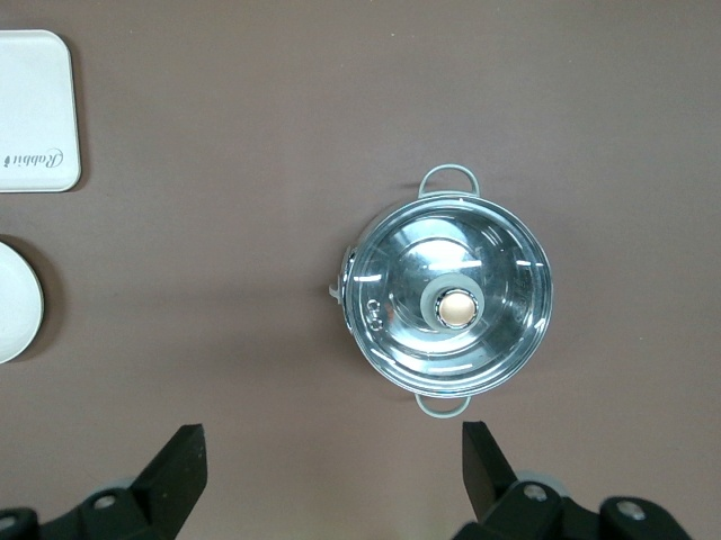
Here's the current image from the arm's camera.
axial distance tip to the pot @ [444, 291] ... 30.3 cm
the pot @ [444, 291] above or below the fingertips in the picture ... above
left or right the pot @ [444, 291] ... right
